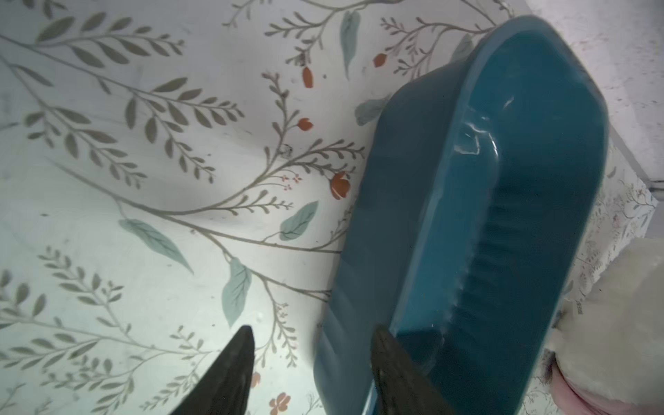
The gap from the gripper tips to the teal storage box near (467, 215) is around 0.177 meters.
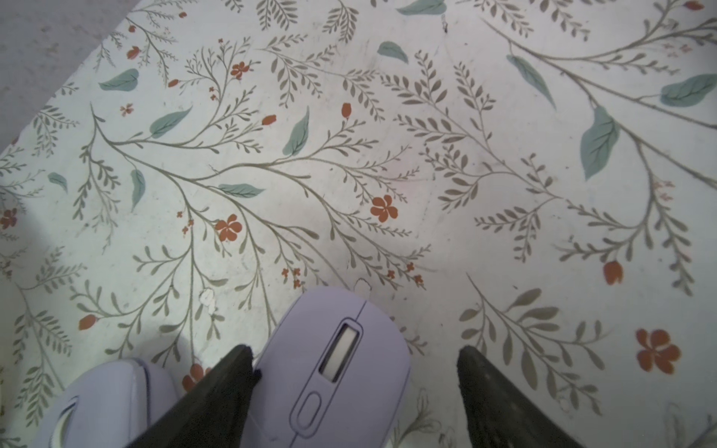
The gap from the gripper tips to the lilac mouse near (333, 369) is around 0.009 meters.
